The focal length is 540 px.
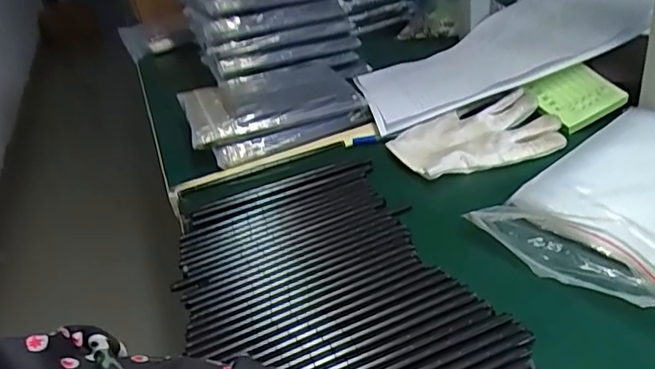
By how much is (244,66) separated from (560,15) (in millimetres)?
411

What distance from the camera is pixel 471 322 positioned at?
342mm

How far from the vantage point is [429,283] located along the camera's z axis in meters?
0.376

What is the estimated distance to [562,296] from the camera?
0.343 m

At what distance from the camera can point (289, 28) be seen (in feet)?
2.446

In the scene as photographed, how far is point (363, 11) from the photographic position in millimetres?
918

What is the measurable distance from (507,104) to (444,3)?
390mm

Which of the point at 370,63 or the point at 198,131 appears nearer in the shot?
the point at 198,131

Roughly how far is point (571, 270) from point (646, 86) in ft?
0.797

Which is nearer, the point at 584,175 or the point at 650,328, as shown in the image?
the point at 650,328

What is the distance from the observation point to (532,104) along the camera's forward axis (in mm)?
561

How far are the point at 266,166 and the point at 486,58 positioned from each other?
13.12 inches

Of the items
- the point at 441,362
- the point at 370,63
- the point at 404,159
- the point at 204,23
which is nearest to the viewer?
the point at 441,362

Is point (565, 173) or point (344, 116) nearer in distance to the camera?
point (565, 173)

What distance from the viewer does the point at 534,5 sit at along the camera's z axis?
714 millimetres

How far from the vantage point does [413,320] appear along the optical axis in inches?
13.84

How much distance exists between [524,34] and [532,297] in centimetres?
44.3

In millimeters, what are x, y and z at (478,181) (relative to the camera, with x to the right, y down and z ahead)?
(136, -3, 489)

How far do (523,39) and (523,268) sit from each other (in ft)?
1.346

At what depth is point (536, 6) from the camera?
707 mm

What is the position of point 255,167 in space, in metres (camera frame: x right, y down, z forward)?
(-0.074, -0.017, 0.563)

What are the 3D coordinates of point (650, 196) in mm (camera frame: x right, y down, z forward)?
(234, 9, 394)

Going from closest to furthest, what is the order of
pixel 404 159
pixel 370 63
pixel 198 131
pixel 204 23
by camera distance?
pixel 404 159 → pixel 198 131 → pixel 204 23 → pixel 370 63
